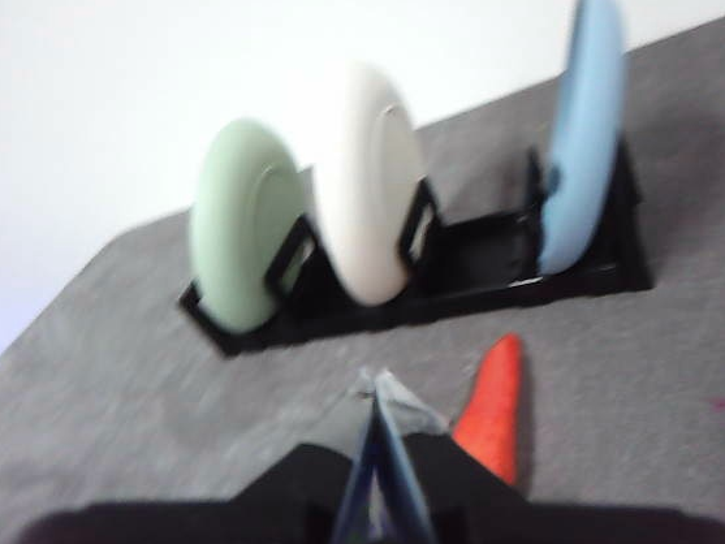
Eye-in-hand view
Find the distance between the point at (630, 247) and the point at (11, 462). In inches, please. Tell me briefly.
The real-world distance between the point at (630, 247) and the point at (11, 462) is approximately 25.1 inches.

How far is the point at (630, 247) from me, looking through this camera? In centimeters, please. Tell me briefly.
From the viewpoint of this photo, the point at (630, 247) is 39.1 centimeters away.

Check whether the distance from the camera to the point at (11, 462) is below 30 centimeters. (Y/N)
N

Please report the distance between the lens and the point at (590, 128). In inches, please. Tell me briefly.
Along the camera's viewing axis, the point at (590, 128) is 12.5 inches out.

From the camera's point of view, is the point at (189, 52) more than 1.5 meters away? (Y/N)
N

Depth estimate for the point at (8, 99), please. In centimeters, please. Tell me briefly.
The point at (8, 99) sits 95.5 centimeters from the camera.

